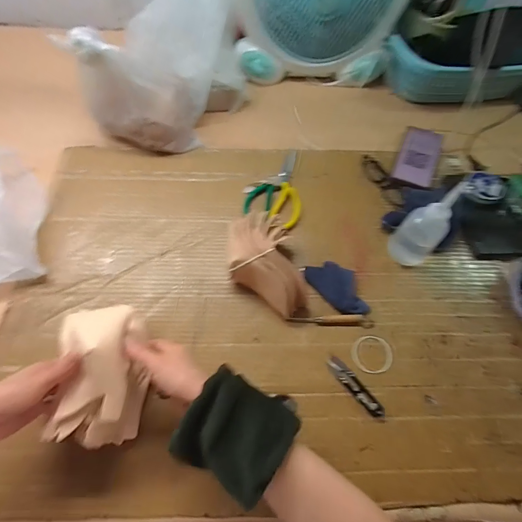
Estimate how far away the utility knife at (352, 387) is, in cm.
45.9
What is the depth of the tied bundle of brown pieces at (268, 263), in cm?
50.1
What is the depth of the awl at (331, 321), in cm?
49.9
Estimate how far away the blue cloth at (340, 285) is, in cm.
53.0
